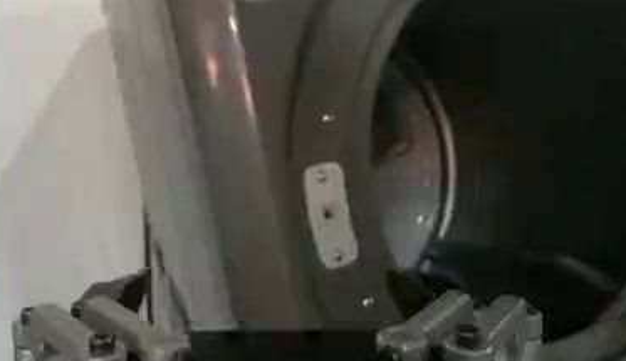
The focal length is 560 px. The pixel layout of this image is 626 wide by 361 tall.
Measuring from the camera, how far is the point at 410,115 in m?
1.048

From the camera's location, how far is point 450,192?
1048 millimetres

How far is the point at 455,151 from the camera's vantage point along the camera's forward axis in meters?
1.040

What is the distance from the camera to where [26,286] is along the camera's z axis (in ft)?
2.544

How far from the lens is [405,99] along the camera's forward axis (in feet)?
3.427

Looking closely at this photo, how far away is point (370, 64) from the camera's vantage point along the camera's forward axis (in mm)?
430

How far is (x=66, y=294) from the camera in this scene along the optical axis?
79.8 centimetres

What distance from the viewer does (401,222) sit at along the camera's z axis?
3.425 feet

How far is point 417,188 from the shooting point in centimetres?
105.4
